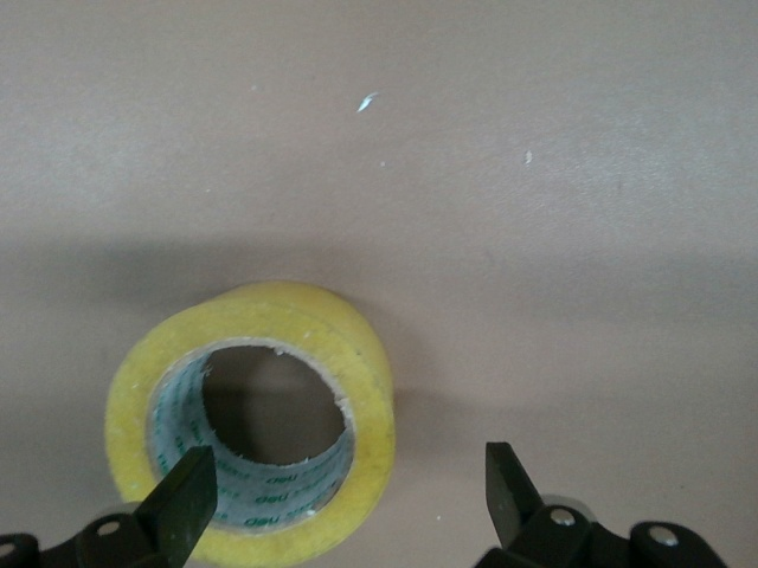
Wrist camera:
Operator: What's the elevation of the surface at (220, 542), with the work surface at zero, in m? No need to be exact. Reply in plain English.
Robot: Relative to the work surface, the height of the surface at (220, 542) is 0.04 m.
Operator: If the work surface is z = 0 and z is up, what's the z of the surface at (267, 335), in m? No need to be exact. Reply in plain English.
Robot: The surface at (267, 335) is 0.04 m above the work surface.
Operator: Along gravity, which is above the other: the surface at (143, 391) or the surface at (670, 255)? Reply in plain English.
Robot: Of the surface at (143, 391) and the surface at (670, 255), the surface at (143, 391) is higher.
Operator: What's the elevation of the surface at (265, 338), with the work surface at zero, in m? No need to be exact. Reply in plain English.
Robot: Measured up from the work surface, the surface at (265, 338) is at 0.04 m.
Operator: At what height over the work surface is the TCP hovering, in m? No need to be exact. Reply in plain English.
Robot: To bring its tips level with the work surface, the hand must descend 0.05 m.
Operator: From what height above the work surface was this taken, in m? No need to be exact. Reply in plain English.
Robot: The camera is 0.20 m above the work surface.
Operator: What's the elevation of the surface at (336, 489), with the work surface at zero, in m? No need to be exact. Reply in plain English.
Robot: Relative to the work surface, the height of the surface at (336, 489) is 0.04 m.
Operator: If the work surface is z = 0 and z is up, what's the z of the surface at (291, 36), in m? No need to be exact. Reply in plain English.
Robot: Relative to the work surface, the height of the surface at (291, 36) is 0.00 m.
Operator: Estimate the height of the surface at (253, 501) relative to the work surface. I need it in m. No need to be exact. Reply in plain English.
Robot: Relative to the work surface, the height of the surface at (253, 501) is 0.03 m.
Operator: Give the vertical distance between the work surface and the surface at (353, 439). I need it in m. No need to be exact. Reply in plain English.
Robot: Measured up from the work surface, the surface at (353, 439) is at 0.04 m.
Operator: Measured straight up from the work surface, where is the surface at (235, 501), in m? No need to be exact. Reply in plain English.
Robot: Measured up from the work surface, the surface at (235, 501) is at 0.03 m.
